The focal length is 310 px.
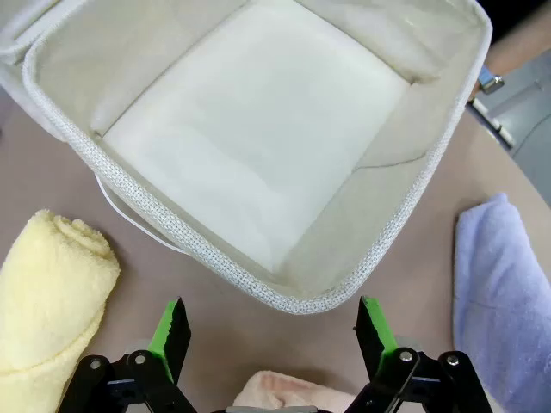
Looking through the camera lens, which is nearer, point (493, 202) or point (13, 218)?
point (13, 218)

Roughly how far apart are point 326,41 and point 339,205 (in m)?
0.19

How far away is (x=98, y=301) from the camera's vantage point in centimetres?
18.6

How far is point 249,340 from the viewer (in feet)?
0.79

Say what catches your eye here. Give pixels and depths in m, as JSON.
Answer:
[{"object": "yellow towel", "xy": [52, 292], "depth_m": 0.160}, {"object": "light blue towel", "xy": [503, 284], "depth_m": 0.207}]

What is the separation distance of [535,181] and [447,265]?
173.4cm

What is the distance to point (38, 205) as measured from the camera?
0.23 meters

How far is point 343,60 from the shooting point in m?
0.30

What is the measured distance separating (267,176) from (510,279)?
0.744 feet

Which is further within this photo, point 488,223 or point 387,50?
point 387,50

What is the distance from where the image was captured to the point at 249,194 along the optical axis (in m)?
0.26

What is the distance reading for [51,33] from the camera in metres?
0.13

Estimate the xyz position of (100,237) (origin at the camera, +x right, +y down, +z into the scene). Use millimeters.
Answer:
(-128, 19, 203)

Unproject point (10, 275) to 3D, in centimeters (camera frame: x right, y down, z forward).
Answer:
(-18.0, 4.3, 15.4)

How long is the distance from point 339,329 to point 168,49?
11.41 inches

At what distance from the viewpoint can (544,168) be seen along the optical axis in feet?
4.60

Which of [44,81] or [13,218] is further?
[13,218]

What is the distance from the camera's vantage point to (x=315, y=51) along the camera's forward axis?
29.6 centimetres
